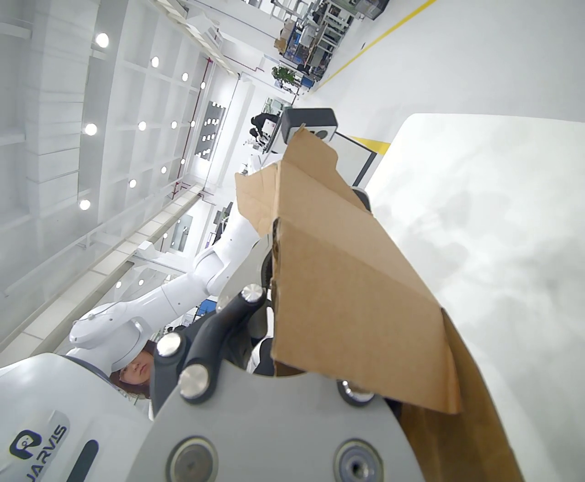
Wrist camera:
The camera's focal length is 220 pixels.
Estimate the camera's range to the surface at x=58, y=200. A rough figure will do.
Its depth is about 3.47 metres.
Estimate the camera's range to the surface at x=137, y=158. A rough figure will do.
Its depth is about 4.71 metres.
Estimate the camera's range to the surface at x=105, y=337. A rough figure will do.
Its depth is about 0.42 metres.
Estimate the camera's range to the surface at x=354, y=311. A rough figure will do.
Its depth is about 0.07 metres.
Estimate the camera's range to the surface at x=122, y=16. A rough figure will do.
Its depth is about 3.08 metres.
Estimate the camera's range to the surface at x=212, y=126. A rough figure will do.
Its depth is about 5.92 metres.
